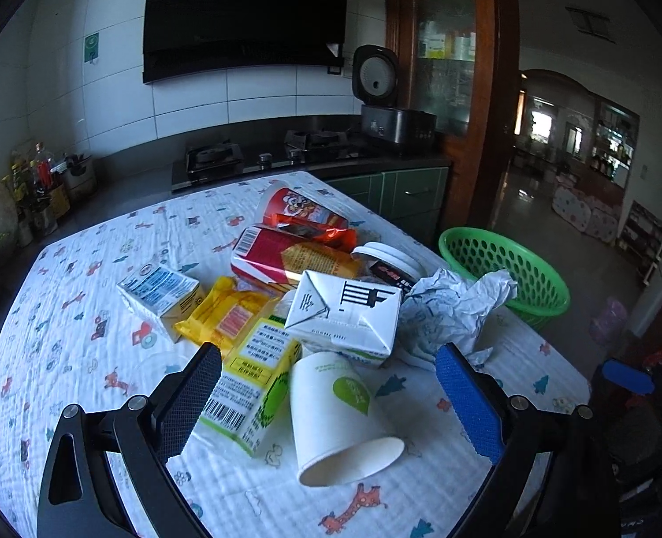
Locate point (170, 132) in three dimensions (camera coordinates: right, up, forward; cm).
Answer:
(-69.0, 58.9, 91.7)

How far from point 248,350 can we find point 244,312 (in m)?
0.071

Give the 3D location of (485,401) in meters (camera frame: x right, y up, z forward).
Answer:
(0.048, -0.041, 0.068)

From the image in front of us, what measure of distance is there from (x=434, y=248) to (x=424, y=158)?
1.681ft

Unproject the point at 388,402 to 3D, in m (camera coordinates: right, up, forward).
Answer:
(0.050, -0.115, 0.212)

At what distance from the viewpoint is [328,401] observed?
0.495 feet

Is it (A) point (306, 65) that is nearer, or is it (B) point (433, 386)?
(B) point (433, 386)

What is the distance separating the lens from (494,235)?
511 millimetres

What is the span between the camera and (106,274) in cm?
33.8

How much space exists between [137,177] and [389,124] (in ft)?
3.392

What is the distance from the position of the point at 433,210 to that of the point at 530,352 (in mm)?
1060

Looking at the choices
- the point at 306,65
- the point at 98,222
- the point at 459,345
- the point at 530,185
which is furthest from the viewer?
the point at 530,185

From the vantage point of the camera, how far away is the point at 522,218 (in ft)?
8.348

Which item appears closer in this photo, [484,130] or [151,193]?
[151,193]

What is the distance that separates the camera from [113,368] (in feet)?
0.690

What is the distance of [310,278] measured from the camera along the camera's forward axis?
17.1cm

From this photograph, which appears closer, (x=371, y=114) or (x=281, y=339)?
(x=281, y=339)

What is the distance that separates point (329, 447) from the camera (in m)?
0.121

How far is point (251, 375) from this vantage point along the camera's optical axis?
6.77 inches

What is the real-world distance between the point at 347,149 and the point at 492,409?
1.105m

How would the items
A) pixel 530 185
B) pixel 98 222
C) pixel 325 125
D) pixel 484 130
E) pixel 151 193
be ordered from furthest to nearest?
pixel 530 185 → pixel 325 125 → pixel 484 130 → pixel 151 193 → pixel 98 222

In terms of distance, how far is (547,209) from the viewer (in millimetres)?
2932

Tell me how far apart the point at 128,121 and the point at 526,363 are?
139.7 centimetres
